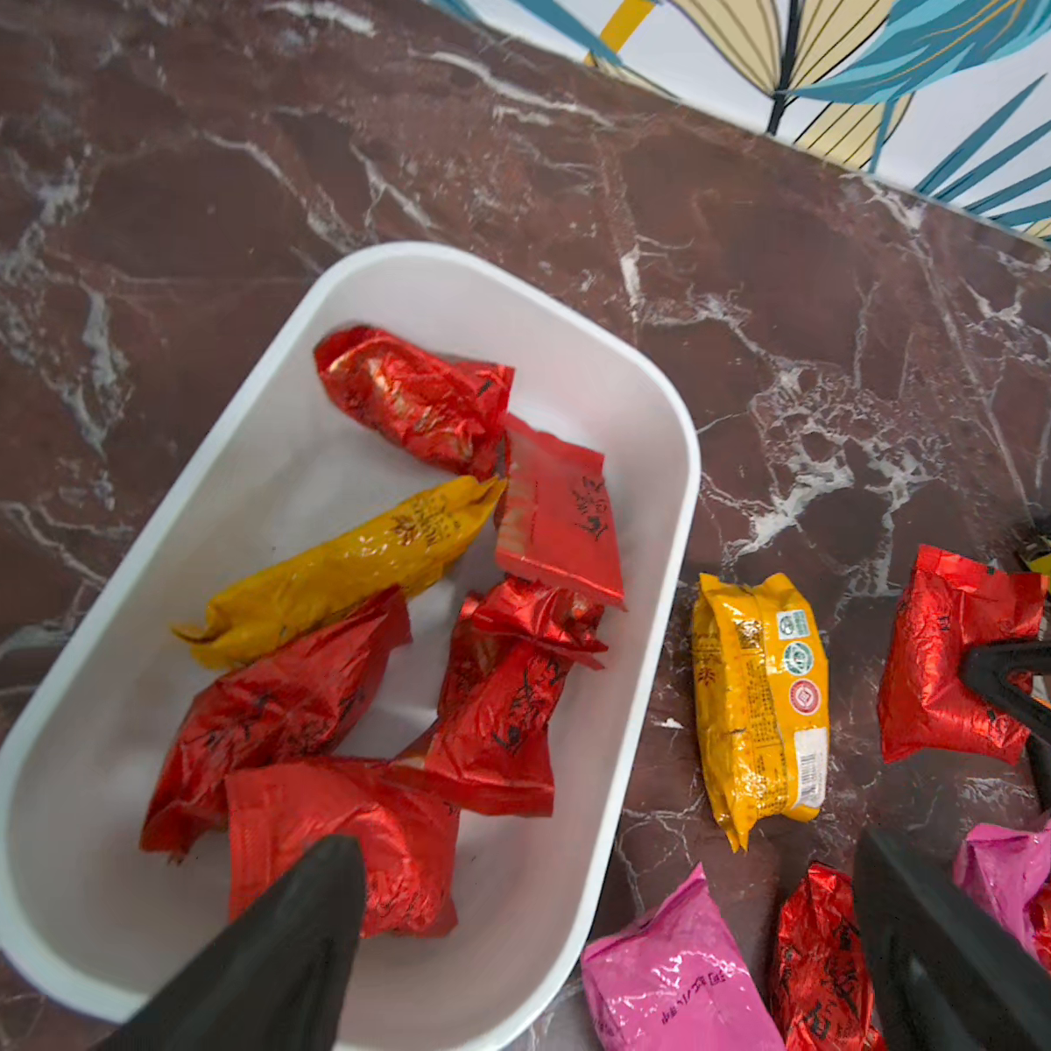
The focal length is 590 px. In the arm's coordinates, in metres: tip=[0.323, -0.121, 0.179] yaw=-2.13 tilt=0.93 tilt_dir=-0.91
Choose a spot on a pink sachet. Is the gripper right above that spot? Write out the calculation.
Pink sachet: at (670, 987)
Where the gripper would land: (469, 819)
Offset right in the image ≈ 0.078 m
Offset up in the image ≈ -0.054 m
Image right, in the arm's axes = (cos(yaw), sin(yaw)) = (cos(-2.13), sin(-2.13)) = (-0.531, -0.848)
Image up, in the arm's axes = (-sin(yaw), cos(yaw)) = (0.848, -0.531)
Move = offset right * image right + offset up * image up = 0.078 * (-0.531, -0.848) + (-0.054) * (0.848, -0.531) = (-0.087, -0.037) m
Goal = tip + move = (0.323, -0.121) + (-0.087, -0.037) = (0.236, -0.158) m
Distance to move = sqrt((-0.087)^2 + (-0.037)^2) = 0.095 m
Lined up (within 0.02 m)? 0.095 >= 0.02, so no
